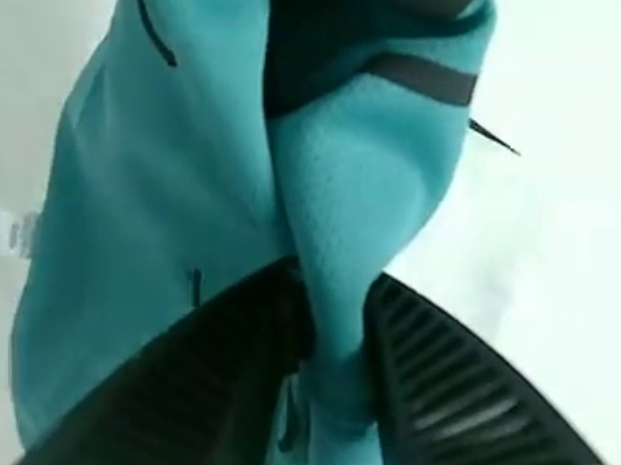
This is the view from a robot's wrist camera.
range to the point at (x=298, y=325) ... 13 cm
the point at (x=28, y=137) / the point at (x=550, y=424) distance ... 25 cm
the point at (x=549, y=248) distance to camera ... 37 cm
greater camera distance (the point at (x=28, y=137), the point at (x=550, y=424)) ... the point at (x=28, y=137)
camera-to-point at (x=78, y=455) distance ... 9 cm
the point at (x=522, y=279) distance from lens ... 37 cm
sensor-to-point at (x=56, y=78) distance ... 29 cm
